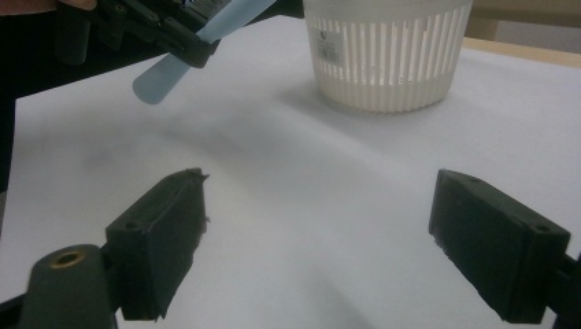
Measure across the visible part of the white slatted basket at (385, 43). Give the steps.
True size ≈ 12.9 cm
Edge pixels: (313, 56), (456, 56)
Apparent size = 456 - 313 = 143 px
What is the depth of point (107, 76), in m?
0.464
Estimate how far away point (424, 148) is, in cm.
23.8
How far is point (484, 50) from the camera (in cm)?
39.7
